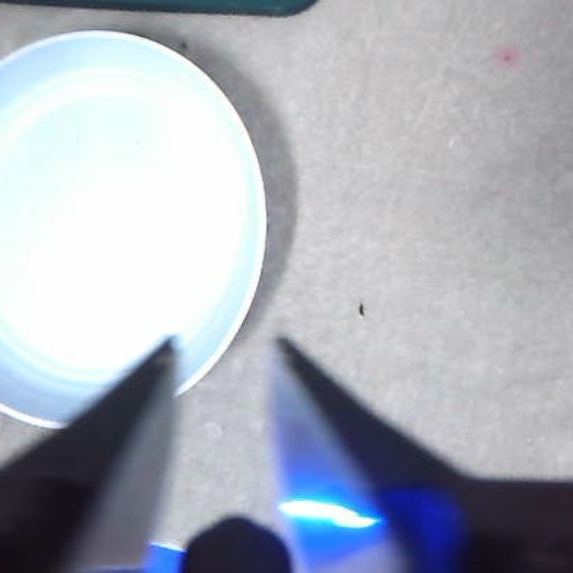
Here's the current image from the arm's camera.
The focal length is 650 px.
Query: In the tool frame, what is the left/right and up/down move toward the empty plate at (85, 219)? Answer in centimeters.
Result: Move 7.6 cm left and 5.1 cm down.
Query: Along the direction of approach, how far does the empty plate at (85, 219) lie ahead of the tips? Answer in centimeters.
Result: 22.4 cm ahead.
